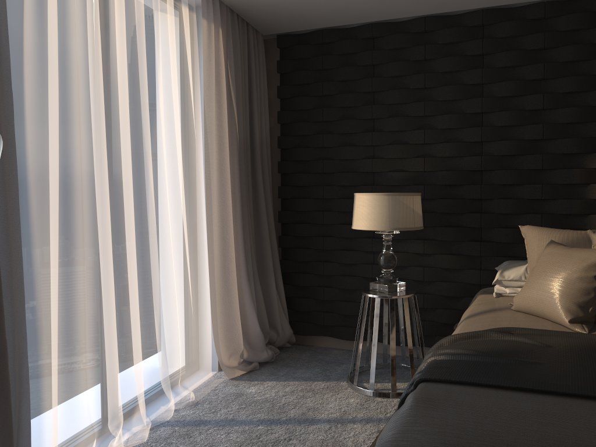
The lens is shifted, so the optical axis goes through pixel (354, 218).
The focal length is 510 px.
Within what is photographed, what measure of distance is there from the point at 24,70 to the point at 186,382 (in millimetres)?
1981

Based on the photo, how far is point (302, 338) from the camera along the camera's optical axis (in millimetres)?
4194

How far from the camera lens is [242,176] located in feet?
11.9

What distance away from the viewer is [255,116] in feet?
12.6

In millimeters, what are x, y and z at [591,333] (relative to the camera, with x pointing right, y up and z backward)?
(987, -480, -2130)

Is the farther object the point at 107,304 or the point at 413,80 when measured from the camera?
the point at 413,80

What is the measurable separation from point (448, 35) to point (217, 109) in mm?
1670

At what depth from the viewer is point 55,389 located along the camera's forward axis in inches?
79.0

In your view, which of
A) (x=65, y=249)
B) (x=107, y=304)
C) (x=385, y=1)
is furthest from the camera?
(x=385, y=1)

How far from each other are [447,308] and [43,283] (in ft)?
8.49

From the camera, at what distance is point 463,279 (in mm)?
3647

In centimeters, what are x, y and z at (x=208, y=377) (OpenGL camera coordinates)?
(-96, -105, -337)

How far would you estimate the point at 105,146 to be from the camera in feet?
7.38

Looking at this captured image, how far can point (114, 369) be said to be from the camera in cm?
232

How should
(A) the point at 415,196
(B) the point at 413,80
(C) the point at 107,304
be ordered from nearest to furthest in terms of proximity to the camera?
(C) the point at 107,304
(A) the point at 415,196
(B) the point at 413,80

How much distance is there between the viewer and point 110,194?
7.83 feet

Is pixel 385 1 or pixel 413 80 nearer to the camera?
pixel 385 1

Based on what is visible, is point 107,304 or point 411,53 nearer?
point 107,304

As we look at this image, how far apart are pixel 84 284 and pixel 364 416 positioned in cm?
160

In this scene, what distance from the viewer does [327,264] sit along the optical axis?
13.1 ft

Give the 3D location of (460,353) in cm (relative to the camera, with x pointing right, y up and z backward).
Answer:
(42, -53, -202)

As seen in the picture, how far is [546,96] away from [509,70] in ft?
1.03

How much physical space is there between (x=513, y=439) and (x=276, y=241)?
9.29 ft
